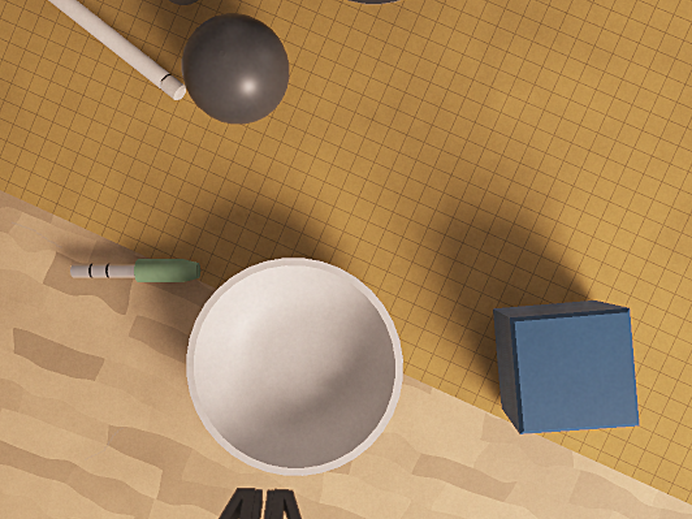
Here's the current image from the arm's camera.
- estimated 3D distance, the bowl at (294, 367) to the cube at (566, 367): 0.112 meters
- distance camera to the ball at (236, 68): 0.241 meters
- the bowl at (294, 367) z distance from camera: 0.278 meters
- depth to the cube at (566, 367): 0.231 meters
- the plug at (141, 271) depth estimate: 0.276 meters
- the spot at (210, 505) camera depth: 0.287 meters
